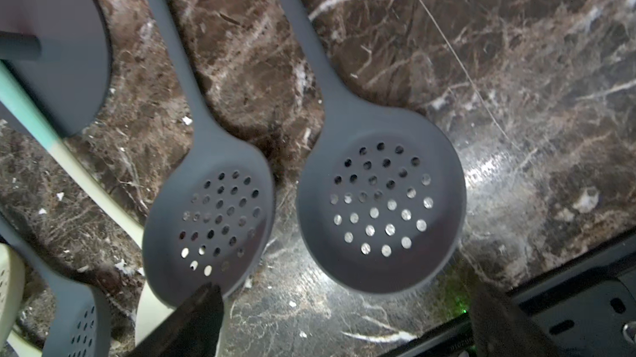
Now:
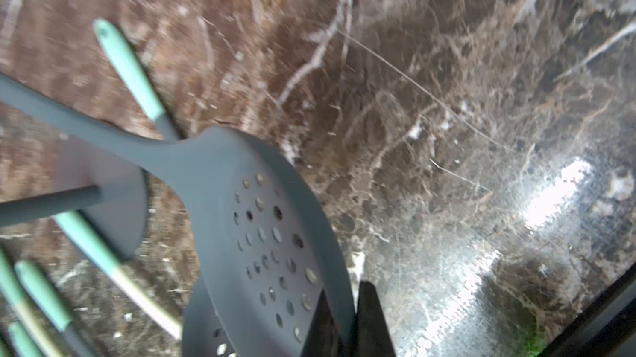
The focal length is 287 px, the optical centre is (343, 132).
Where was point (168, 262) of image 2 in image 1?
[124, 152]
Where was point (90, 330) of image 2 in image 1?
[4, 199]
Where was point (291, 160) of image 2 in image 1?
[301, 88]
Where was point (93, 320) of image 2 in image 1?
[9, 189]
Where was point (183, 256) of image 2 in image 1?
[144, 151]
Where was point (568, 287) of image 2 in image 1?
[515, 266]
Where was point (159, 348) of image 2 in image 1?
[96, 235]
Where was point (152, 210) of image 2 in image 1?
[113, 89]
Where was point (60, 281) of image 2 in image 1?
out of view
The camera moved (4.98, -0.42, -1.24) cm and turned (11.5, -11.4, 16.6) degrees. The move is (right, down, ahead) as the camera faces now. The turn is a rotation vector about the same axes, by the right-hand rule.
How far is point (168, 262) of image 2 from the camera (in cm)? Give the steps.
Same point in image 1: (124, 152)
Lens distortion: small, but non-square pixels can throw off triangulation
Estimated depth ~ 26.6 cm
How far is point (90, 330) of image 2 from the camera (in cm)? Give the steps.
Same point in image 1: (4, 199)
Lens distortion: small, but non-square pixels can throw off triangulation
Estimated depth ~ 30.7 cm
